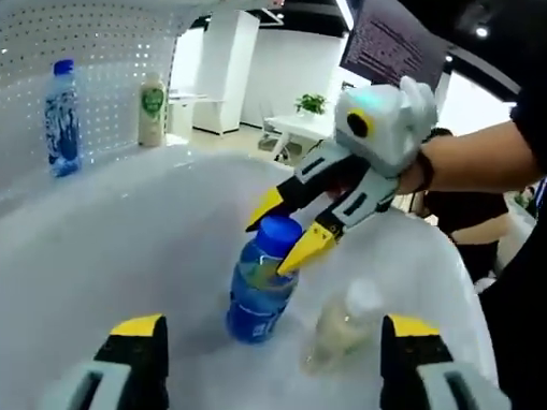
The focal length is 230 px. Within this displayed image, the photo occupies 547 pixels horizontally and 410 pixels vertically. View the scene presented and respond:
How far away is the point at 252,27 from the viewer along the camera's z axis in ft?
11.603

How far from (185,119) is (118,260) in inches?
131.27

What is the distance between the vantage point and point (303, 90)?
173.75 inches

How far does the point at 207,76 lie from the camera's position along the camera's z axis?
374.5cm

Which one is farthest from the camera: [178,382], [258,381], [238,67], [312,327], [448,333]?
[238,67]

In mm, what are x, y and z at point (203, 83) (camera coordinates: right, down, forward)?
(-1361, -2386, 3815)

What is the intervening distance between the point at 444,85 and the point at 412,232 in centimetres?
477.1

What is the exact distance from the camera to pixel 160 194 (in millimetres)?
197

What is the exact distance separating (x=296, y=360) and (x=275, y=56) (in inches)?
213.18

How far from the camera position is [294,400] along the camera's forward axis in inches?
8.47

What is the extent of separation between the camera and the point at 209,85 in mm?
3809

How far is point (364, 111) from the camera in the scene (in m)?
0.150

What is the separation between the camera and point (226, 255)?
0.992 feet

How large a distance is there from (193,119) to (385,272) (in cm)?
462.3

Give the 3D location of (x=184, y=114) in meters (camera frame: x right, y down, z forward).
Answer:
(-1.287, -1.318, 2.911)

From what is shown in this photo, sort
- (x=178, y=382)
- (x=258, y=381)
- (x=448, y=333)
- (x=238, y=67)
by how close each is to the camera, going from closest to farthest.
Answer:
(x=448, y=333) < (x=178, y=382) < (x=258, y=381) < (x=238, y=67)

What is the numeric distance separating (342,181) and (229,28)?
455.9cm

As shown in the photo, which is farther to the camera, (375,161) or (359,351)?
(359,351)

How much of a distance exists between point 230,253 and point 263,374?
0.180 m

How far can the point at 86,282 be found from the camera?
137 millimetres

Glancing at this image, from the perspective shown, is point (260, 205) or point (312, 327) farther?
point (312, 327)

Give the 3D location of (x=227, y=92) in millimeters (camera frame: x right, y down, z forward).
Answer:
(-883, -2151, 3898)

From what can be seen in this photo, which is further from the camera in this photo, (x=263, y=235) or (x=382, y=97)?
(x=263, y=235)
